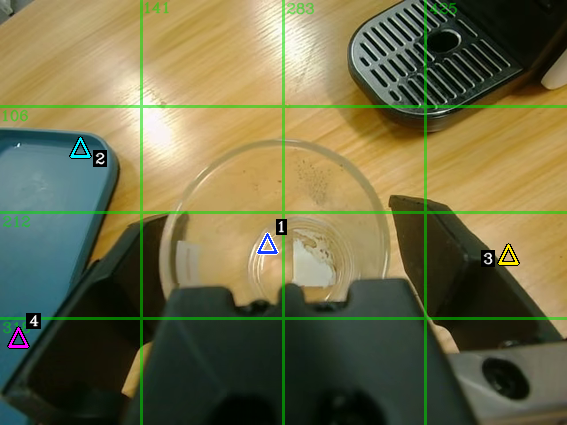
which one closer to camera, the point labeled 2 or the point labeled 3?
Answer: the point labeled 3
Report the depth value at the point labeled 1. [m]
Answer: 0.166 m
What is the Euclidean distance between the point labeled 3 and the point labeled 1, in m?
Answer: 0.135 m
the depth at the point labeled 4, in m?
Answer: 0.180 m
